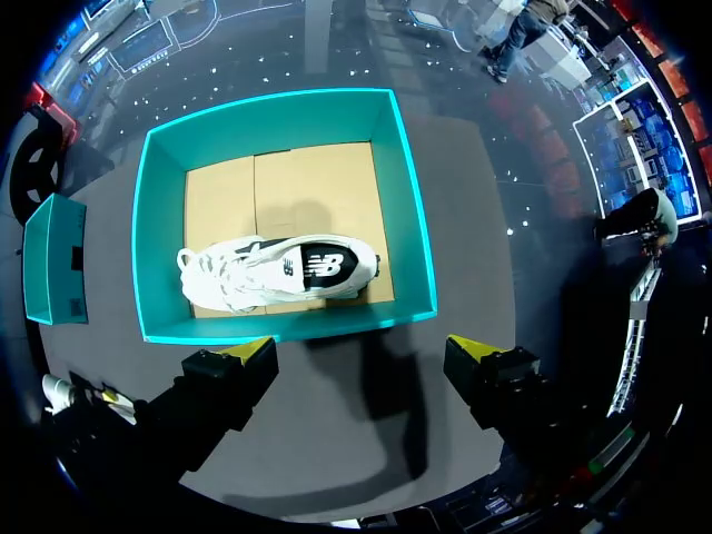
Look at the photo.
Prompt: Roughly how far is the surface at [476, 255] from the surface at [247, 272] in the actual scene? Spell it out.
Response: sixteen inches

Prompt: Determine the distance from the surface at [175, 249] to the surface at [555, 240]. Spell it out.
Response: thirty-four inches

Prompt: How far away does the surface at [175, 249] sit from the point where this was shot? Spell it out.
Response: twelve inches

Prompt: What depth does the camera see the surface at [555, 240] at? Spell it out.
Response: nineteen inches

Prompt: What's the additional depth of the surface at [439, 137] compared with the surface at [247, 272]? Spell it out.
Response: seven inches

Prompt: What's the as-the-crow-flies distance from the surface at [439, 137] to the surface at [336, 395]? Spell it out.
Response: twenty-one inches

